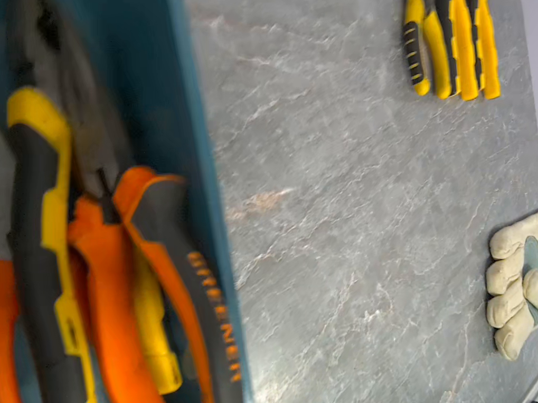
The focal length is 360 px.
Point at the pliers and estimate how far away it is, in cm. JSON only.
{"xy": [62, 108], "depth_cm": 13.6}
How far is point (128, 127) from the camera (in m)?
0.160
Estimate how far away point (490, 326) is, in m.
0.412
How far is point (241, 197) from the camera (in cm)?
21.6
